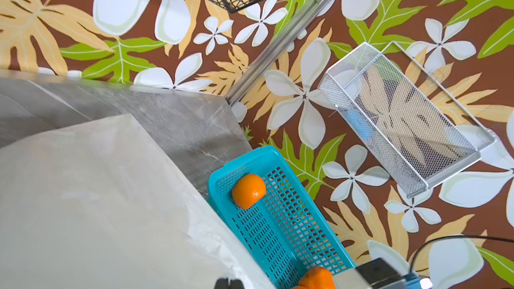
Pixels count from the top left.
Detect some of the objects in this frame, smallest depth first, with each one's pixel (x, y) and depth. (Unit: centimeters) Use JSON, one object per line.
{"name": "orange fruit", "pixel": [250, 188], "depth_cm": 51.5}
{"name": "white mesh basket", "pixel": [417, 145], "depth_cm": 51.8}

